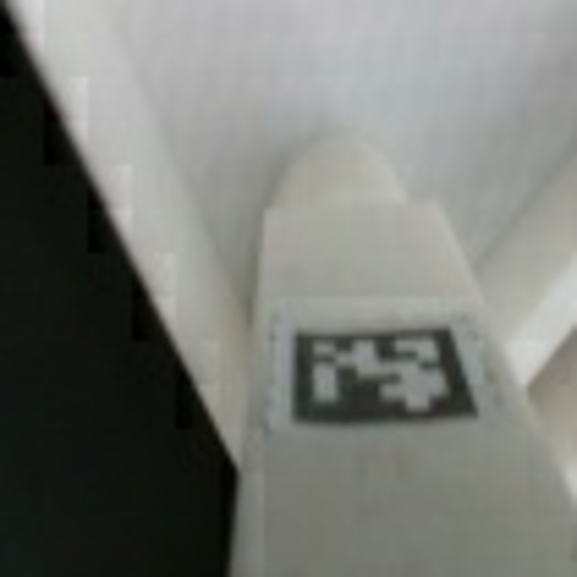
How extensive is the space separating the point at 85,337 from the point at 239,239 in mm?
35

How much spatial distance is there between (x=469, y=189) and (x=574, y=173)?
0.90 inches

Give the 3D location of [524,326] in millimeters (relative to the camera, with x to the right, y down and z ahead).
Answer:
(50, 5, 180)

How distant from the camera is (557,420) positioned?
177 millimetres

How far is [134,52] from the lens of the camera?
17.9 cm

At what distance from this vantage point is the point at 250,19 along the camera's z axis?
178 mm

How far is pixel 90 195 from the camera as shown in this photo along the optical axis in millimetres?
185

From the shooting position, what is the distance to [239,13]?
0.585 ft

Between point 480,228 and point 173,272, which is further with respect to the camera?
point 480,228

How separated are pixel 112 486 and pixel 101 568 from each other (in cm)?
1.2

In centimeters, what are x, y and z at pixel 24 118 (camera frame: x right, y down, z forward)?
(-5.3, -1.9, 18.2)

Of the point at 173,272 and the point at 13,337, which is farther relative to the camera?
the point at 13,337

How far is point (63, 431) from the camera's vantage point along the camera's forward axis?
0.639 feet

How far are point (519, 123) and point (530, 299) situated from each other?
0.071 ft

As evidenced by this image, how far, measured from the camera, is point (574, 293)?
0.587 feet

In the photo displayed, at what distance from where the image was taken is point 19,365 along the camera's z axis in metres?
0.191

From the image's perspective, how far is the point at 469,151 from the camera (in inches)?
7.30

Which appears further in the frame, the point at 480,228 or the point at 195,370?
the point at 480,228

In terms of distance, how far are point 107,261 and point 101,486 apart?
0.098 ft

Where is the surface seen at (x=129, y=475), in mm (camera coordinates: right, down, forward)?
(-35, 23, 197)
